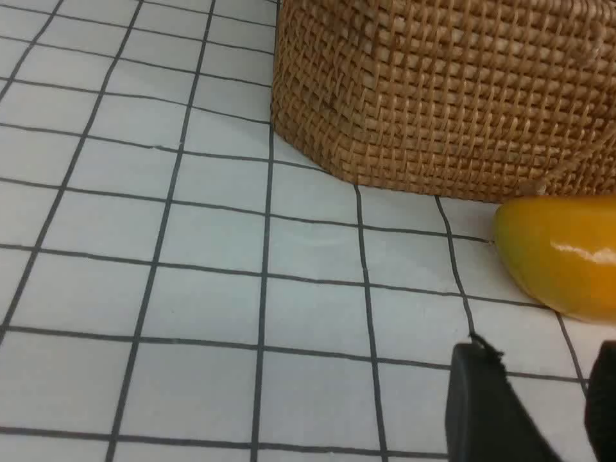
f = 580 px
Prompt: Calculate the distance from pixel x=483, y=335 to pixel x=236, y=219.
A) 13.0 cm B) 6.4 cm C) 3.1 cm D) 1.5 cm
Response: A

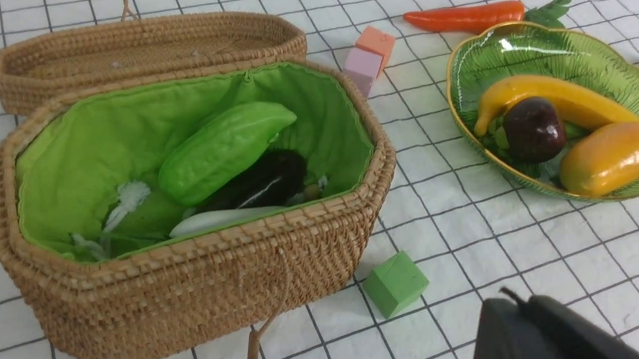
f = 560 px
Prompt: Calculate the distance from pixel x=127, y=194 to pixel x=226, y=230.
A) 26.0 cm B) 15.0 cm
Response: B

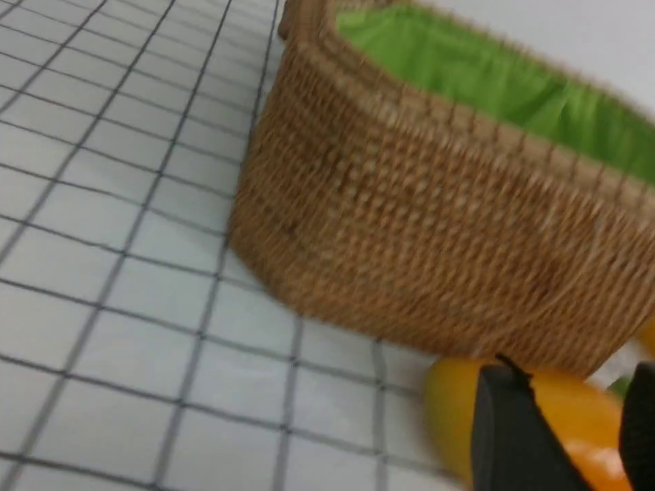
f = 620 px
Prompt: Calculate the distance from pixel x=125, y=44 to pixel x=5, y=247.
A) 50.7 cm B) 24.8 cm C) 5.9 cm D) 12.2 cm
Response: B

